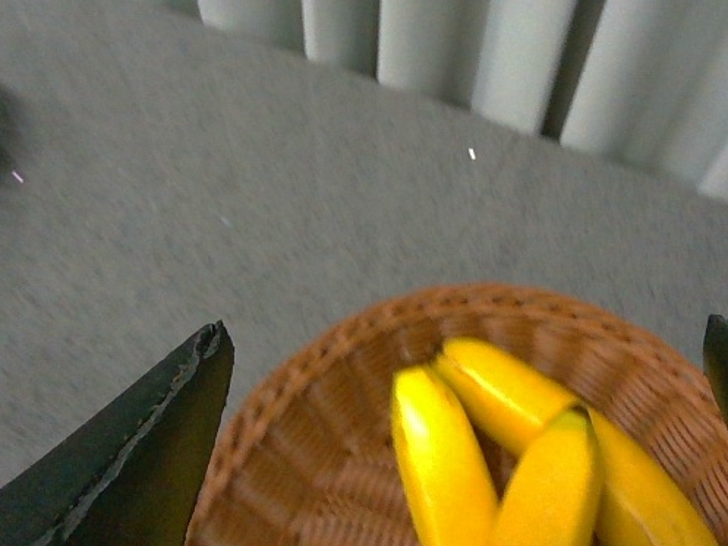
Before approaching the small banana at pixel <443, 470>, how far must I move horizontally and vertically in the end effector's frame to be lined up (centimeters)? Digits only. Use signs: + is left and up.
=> [-0.9, -15.5]
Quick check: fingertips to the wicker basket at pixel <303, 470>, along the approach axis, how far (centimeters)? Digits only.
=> 9.9
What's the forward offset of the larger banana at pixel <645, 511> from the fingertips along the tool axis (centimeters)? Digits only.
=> 7.4
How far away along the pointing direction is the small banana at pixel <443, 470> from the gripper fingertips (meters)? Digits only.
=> 0.083
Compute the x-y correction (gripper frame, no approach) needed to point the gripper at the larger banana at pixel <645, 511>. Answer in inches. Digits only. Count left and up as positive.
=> [-3.8, -6.7]
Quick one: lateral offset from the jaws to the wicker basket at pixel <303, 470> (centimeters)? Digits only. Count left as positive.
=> 5.6
